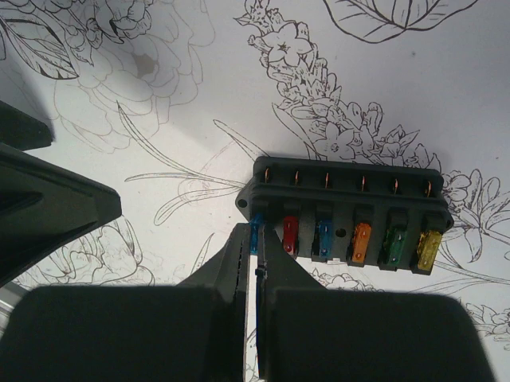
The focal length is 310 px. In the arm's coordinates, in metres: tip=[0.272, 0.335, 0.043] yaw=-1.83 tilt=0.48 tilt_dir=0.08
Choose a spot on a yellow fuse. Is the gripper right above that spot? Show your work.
Yellow fuse: pixel (431, 239)
Going straight down, the gripper lands at: (254, 208)
Offset right in the picture ≈ 0.085 m
Offset up in the picture ≈ 0.000 m
Picture right, in the arm's axes = (cos(yaw), sin(yaw)) = (cos(-1.83), sin(-1.83)) = (-0.256, -0.967)
Picture up, in the arm's axes = (-sin(yaw), cos(yaw)) = (0.967, -0.256)
Move = offset right · picture right + offset up · picture up = 0.085 · (-0.256, -0.967) + 0.000 · (0.967, -0.256) = (-0.022, -0.082) m
Target = tip + move = (0.272, 0.335) + (-0.022, -0.082) = (0.250, 0.253) m
Distance to move = √((-0.022)² + (-0.082)²) = 0.085 m
Lined up (within 0.02 m)? 0.085 ≥ 0.02, so no
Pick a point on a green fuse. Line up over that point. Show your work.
Green fuse: pixel (395, 236)
Going straight down, the gripper lands at: (254, 208)
Offset right in the picture ≈ 0.069 m
Offset up in the picture ≈ 0.001 m
Picture right, in the arm's axes = (cos(yaw), sin(yaw)) = (cos(-1.83), sin(-1.83)) = (-0.256, -0.967)
Picture up, in the arm's axes = (-sin(yaw), cos(yaw)) = (0.967, -0.256)
Move = offset right · picture right + offset up · picture up = 0.069 · (-0.256, -0.967) + 0.001 · (0.967, -0.256) = (-0.017, -0.067) m
Target = tip + move = (0.272, 0.335) + (-0.017, -0.067) = (0.255, 0.268) m
Distance to move = √((-0.017)² + (-0.067)²) = 0.069 m
Lined up already (within 0.02 m)? 0.069 ≥ 0.02, so no
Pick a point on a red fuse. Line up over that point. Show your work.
Red fuse: pixel (291, 222)
Going straight down, the gripper lands at: (254, 208)
Offset right in the picture ≈ 0.022 m
Offset up in the picture ≈ 0.005 m (measured parallel to the ground, though from here the point appears below the landing spot)
Picture right, in the arm's axes = (cos(yaw), sin(yaw)) = (cos(-1.83), sin(-1.83)) = (-0.256, -0.967)
Picture up, in the arm's axes = (-sin(yaw), cos(yaw)) = (0.967, -0.256)
Move = offset right · picture right + offset up · picture up = 0.022 · (-0.256, -0.967) + 0.005 · (0.967, -0.256) = (-0.001, -0.023) m
Target = tip + move = (0.272, 0.335) + (-0.001, -0.023) = (0.271, 0.312) m
Distance to move = √((-0.001)² + (-0.023)²) = 0.023 m
Lined up already (within 0.02 m)? 0.023 ≥ 0.02, so no
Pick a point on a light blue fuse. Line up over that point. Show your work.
Light blue fuse: pixel (324, 224)
Going straight down, the gripper lands at: (254, 208)
Offset right in the picture ≈ 0.037 m
Offset up in the picture ≈ 0.005 m (measured parallel to the ground, though from here the point appears below the landing spot)
Picture right, in the arm's axes = (cos(yaw), sin(yaw)) = (cos(-1.83), sin(-1.83)) = (-0.256, -0.967)
Picture up, in the arm's axes = (-sin(yaw), cos(yaw)) = (0.967, -0.256)
Move = offset right · picture right + offset up · picture up = 0.037 · (-0.256, -0.967) + 0.005 · (0.967, -0.256) = (-0.005, -0.037) m
Target = tip + move = (0.272, 0.335) + (-0.005, -0.037) = (0.267, 0.298) m
Distance to move = √((-0.005)² + (-0.037)²) = 0.037 m
Lined up already (within 0.02 m)? 0.037 ≥ 0.02, so no
